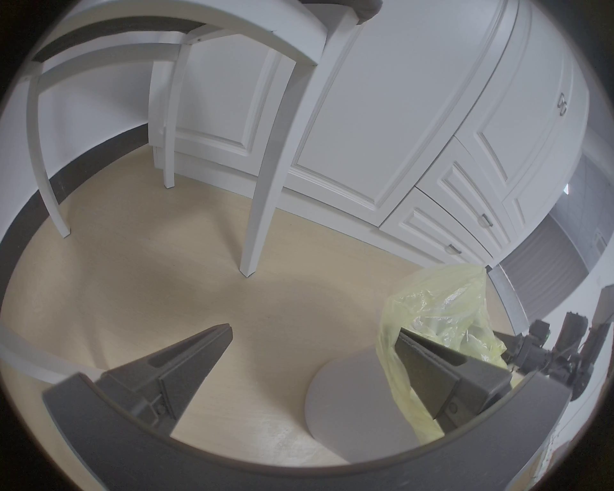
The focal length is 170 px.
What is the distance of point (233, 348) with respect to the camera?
23.5 cm

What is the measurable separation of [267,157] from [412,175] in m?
0.413

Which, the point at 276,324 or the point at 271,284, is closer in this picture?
the point at 276,324

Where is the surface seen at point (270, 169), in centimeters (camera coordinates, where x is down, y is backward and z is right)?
(-8.6, -17.5, -4.1)

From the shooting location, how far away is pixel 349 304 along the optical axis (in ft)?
1.281

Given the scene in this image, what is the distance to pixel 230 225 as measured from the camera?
1.316 ft

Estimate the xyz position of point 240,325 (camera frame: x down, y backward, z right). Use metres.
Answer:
(0.140, -0.264, -0.117)

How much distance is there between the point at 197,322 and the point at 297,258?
264mm

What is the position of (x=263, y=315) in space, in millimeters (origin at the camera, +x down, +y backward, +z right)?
(131, -293, -82)

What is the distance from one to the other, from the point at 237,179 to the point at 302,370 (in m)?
0.502

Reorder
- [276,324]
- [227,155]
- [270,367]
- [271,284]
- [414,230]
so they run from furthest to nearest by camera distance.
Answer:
[414,230] > [227,155] > [271,284] > [276,324] > [270,367]

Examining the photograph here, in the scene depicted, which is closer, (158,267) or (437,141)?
(158,267)

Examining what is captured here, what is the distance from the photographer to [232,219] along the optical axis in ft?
1.362

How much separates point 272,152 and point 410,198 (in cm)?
44.9

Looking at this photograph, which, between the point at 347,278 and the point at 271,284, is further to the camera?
the point at 347,278

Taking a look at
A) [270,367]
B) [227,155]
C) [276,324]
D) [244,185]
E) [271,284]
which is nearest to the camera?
[270,367]

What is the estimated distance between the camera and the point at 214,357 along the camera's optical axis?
67 millimetres

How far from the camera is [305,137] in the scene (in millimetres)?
356

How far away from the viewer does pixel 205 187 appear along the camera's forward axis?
1.474 feet

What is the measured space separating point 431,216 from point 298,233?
1.476ft

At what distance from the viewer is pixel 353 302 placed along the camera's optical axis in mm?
399

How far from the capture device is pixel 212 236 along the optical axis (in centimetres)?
35.8

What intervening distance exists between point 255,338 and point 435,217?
626mm
